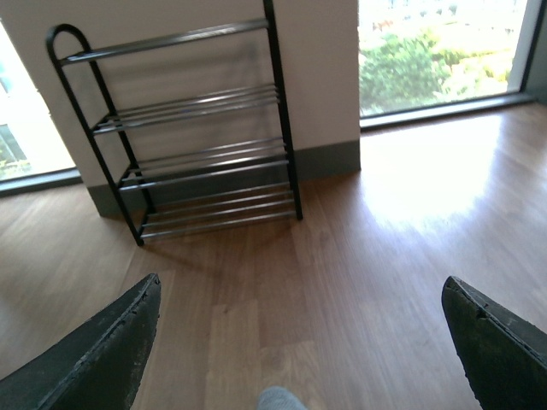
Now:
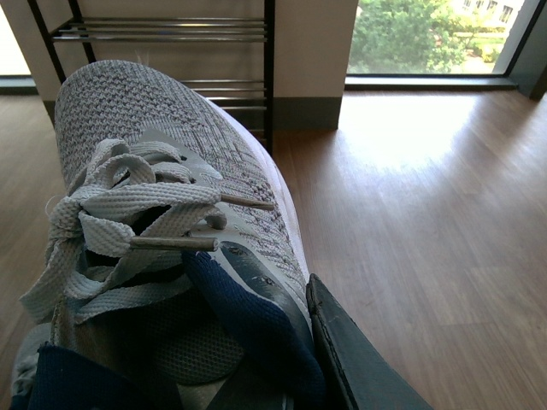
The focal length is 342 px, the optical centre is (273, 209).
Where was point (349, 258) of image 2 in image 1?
[395, 297]
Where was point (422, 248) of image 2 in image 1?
[472, 276]
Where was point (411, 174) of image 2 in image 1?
[444, 202]
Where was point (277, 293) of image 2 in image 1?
moved
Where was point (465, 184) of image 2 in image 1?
[504, 203]
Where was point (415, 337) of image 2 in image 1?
hidden
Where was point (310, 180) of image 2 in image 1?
[342, 223]
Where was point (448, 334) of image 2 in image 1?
hidden
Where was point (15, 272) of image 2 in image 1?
hidden
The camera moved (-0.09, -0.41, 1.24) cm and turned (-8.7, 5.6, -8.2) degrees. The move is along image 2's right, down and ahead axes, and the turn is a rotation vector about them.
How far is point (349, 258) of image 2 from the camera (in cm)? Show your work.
In image 1: (395, 297)
Lens distortion: small
With the camera's turn undone = (395, 297) rotated by (8.7, -5.6, 8.2) degrees = (346, 255)
Shift in x = 346 - 349 = -3 px, too small to triangulate
Depth ≈ 73.0 cm
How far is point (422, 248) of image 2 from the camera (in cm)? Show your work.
In image 1: (472, 276)
Lens distortion: small
With the camera's turn undone = (472, 276) rotated by (8.7, -5.6, 8.2) degrees = (419, 245)
Shift in x = 419 - 422 = -3 px, too small to triangulate
Depth ≈ 76.2 cm
